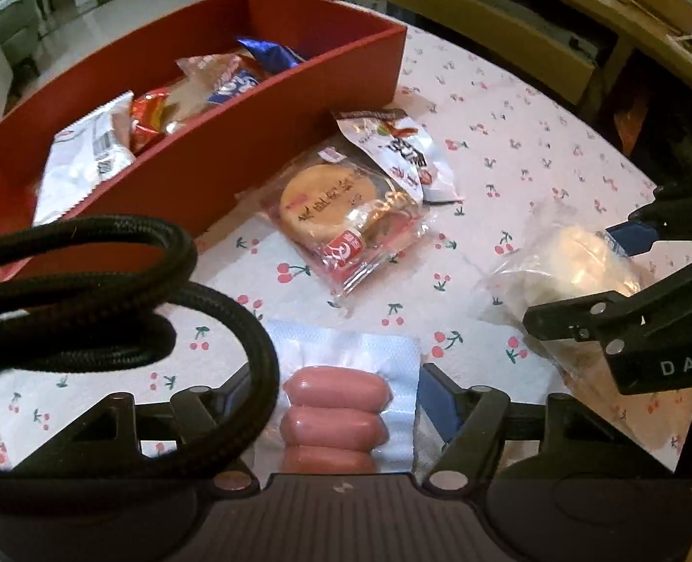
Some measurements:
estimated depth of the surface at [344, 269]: 6.9 in
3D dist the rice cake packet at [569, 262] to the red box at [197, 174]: 7.1 in
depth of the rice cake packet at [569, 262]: 5.6 in
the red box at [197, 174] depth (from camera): 6.5 in
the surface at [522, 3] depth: 13.1 in
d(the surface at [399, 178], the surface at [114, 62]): 9.9 in
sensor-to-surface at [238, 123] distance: 6.5 in
